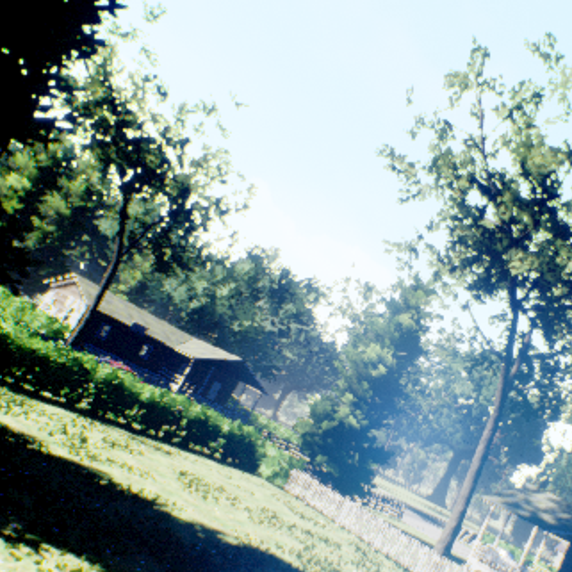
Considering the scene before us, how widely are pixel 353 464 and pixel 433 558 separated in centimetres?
1258

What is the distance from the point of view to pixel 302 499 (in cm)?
3009

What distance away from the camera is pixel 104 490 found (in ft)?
50.1

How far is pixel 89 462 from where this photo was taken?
58.6ft

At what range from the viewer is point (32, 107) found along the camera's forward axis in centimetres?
1548

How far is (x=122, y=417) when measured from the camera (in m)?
29.2

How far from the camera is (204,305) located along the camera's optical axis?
273 feet

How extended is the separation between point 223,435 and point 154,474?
448 inches

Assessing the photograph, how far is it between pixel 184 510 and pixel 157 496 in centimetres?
91

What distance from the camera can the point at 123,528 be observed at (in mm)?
13143

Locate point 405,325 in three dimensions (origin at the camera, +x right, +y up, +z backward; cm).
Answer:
(805, -266, -3713)

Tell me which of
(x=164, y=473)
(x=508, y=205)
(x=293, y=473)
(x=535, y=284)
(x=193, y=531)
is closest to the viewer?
(x=193, y=531)

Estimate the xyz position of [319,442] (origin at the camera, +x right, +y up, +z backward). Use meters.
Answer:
(2.33, -10.42, -36.88)

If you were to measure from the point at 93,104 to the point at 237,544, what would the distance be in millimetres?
35894

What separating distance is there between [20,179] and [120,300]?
3051 centimetres

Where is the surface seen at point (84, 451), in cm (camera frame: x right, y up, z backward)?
(-610, -530, -1884)

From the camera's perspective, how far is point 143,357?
228 feet

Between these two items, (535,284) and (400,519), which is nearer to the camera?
(535,284)

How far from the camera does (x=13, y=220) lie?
46.5 ft

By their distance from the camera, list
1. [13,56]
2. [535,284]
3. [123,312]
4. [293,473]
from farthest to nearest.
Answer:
[123,312], [293,473], [535,284], [13,56]

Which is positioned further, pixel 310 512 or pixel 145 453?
pixel 310 512

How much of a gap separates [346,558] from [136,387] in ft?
42.0

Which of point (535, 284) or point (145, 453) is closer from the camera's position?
point (145, 453)
